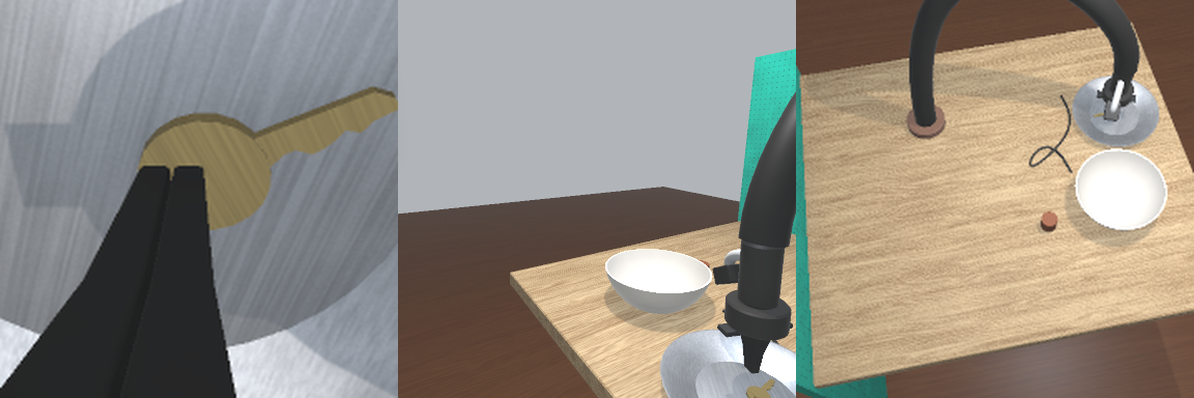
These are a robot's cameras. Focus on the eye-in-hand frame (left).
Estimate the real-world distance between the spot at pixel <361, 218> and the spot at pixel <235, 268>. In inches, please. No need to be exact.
1 inch.

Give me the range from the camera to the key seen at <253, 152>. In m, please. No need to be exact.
0.12 metres.

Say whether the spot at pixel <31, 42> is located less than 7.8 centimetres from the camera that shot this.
No.

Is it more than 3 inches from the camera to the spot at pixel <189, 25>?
Yes.

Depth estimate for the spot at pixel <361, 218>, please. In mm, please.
133 millimetres.

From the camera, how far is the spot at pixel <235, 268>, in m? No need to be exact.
0.14 metres.

